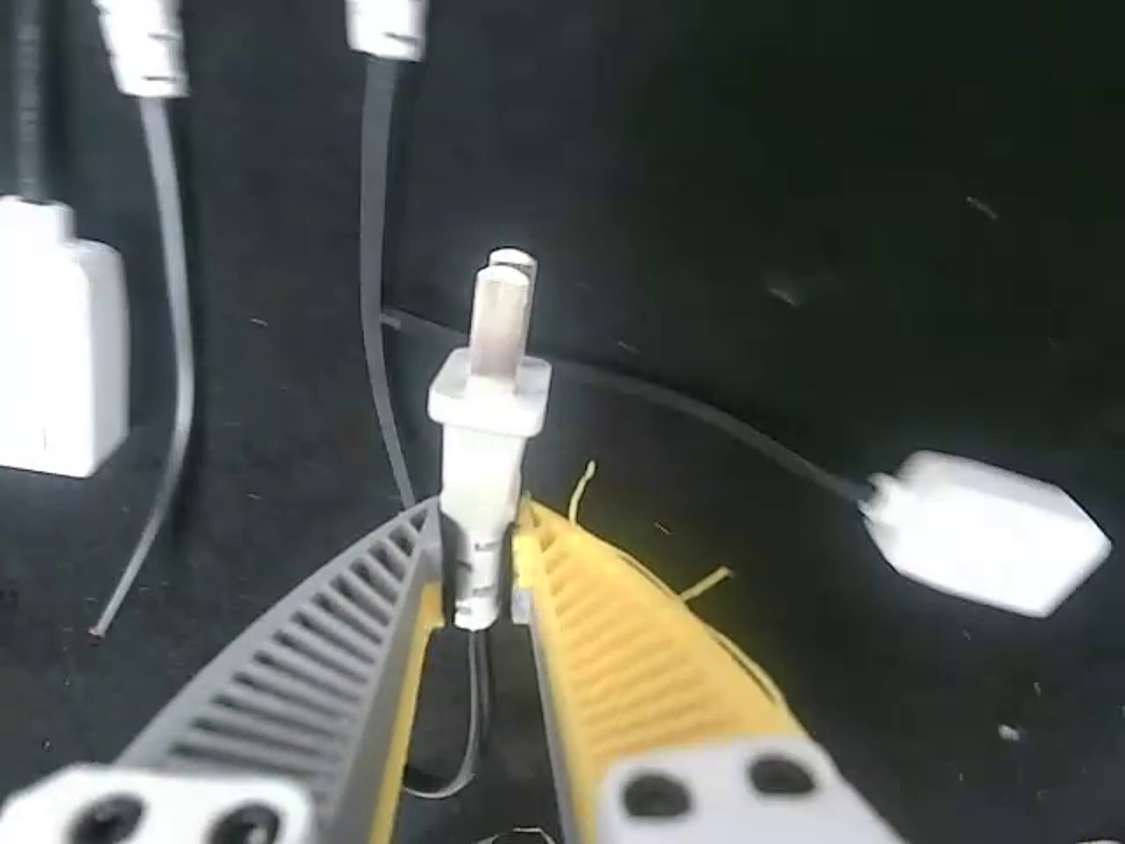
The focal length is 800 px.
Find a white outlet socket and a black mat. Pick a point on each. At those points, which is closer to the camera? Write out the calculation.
White outlet socket: at (985, 533), depth ≈ 19.1 cm
Black mat: at (791, 176), depth ≈ 16.3 cm
Depths: 16.3 < 19.1
Closer to the camera: black mat
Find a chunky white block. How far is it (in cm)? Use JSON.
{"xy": [53, 361], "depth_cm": 15.9}
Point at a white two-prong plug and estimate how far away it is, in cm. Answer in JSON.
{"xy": [487, 414], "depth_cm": 11.3}
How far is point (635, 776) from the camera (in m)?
0.075
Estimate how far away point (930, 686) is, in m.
0.235
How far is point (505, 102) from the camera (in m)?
0.155
